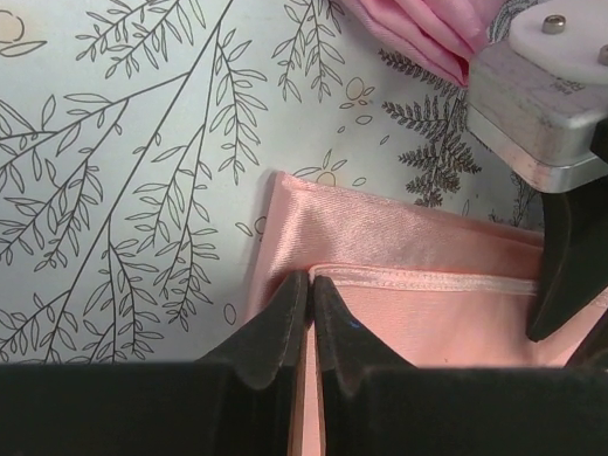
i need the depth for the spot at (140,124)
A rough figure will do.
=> ~12 cm
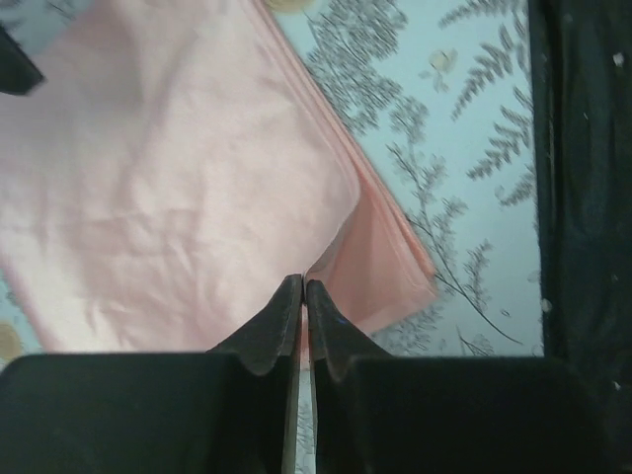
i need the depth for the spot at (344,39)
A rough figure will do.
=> ~19 cm
